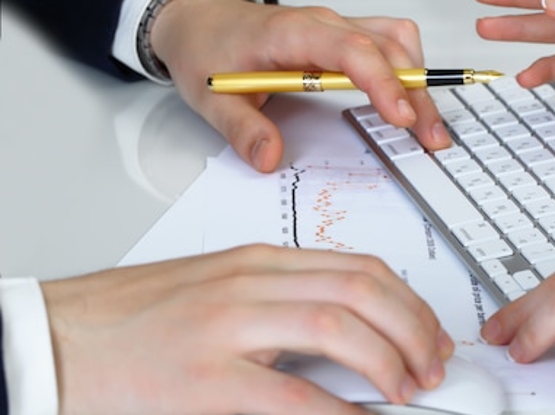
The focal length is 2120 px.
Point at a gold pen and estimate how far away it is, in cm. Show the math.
Location: (341, 79)
Endpoints: (207, 82), (498, 76)
Apparent size = √((498 - 207)² + (82 - 76)²) = 291 px
True size ≈ 13.9 cm
Distance from the camera = focal length · true size / apparent size = 2120 · 13.9 / 291 = 101.3 cm
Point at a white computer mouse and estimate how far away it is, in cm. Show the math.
Location: (423, 408)
Endpoints: (280, 367), (504, 405)
Apparent size = √((504 - 280)² + (405 - 367)²) = 227 px
True size ≈ 8.6 cm
Distance from the camera = focal length · true size / apparent size = 2120 · 8.6 / 227 = 80.3 cm
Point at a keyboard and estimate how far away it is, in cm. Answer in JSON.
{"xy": [539, 182], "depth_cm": 95.3}
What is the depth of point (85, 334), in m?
0.815
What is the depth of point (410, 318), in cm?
80.5
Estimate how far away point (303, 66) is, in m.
1.029
